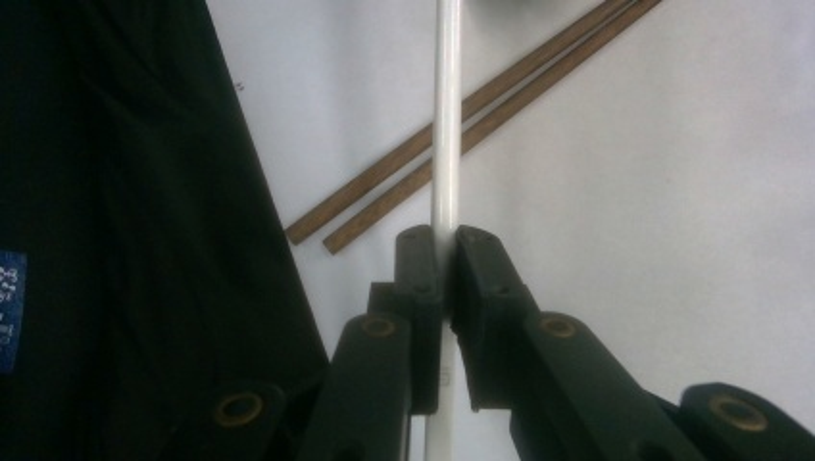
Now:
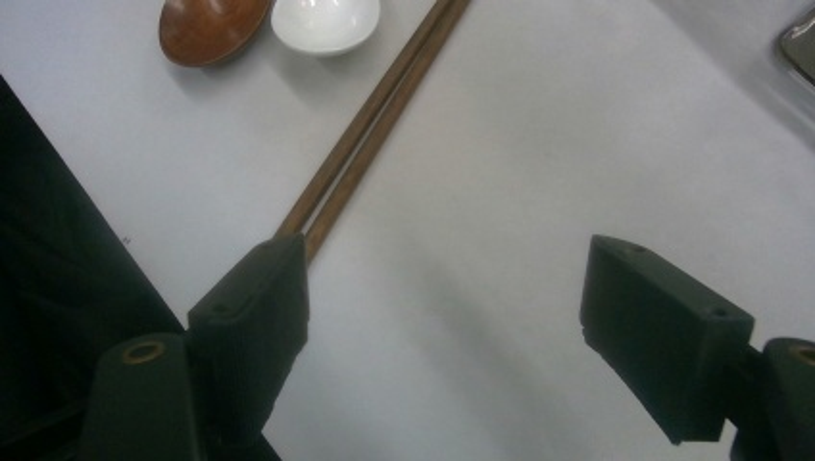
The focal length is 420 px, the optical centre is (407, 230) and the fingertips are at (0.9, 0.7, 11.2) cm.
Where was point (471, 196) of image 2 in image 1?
[581, 189]
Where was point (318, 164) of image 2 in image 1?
[461, 92]
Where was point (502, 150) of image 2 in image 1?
[626, 160]
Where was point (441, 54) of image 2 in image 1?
[604, 49]
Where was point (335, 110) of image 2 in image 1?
[499, 44]
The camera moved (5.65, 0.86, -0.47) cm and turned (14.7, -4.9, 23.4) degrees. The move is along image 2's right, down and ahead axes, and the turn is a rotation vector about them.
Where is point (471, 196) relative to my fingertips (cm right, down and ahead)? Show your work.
Same point in image 1: (581, 189)
Lens distortion: small
With the camera's turn undone = (581, 189) rotated by (-14.7, 4.9, -23.4) degrees = (611, 220)
Disparity in x = 611 − 471 = 140 px
Pixels from centre = 611 − 407 = 204 px
Depth = (focal length × move right − pixels from centre × move ahead) / disparity = (420 × 5.65 − 204 × (-0.47)) / 140 = (2373 − (-95.88)) / 140 = 2468.88 / 140 = 17.6 cm
Right of the camera = (x − centre x) × depth / focal length = (471 − 407) × 17.6 / 420 = 2.7 cm
Down from the camera = (y − centre y) × depth / focal length = (196 − 230) × 17.6 / 420 = -1.4 cm
Offset = (right, down, depth) − fingertips = (2.7, -1.4, 17.6) − (0.9, 0.7, 11.2) = (1.8, -2.1, 6.4) cm
If I closed now, would that point be between the fingertips? no
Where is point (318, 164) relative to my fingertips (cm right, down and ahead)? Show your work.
Same point in image 1: (461, 92)
Lens distortion: small
With the camera's turn undone = (461, 92) rotated by (-14.7, 4.9, -23.4) degrees = (457, 184)
Disparity in x = 457 − 318 = 139 px
Pixels from centre = 457 − 407 = 50 px
Depth = (focal length × move right − pixels from centre × move ahead) / disparity = (420 × 5.65 − 50 × (-0.47)) / 139 = (2373 − (-23.5)) / 139 = 2396.5 / 139 = 17.2 cm
Right of the camera = (x − centre x) × depth / focal length = (318 − 407) × 17.2 / 420 = -3.6 cm
Down from the camera = (y − centre y) × depth / focal length = (164 − 230) × 17.2 / 420 = -2.7 cm
Offset = (right, down, depth) − fingertips = (-3.6, -2.7, 17.2) − (0.9, 0.7, 11.2) = (-4.5, -3.4, 6.0) cm
If I closed now, would that point be between the fingertips? no
